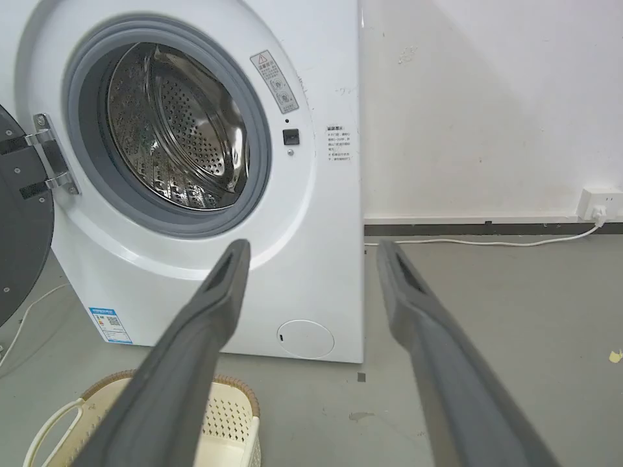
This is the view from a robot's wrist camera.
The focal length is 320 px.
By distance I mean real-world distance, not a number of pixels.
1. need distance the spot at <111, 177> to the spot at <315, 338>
I get 18.8 inches.
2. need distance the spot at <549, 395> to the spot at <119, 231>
I get 33.2 inches.
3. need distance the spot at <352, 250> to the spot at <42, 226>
I get 19.9 inches.
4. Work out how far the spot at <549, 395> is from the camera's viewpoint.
22.5 inches.
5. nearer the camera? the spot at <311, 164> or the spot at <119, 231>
Pretty sure it's the spot at <311, 164>.
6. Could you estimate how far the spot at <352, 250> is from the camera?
Estimated at 19.6 inches.
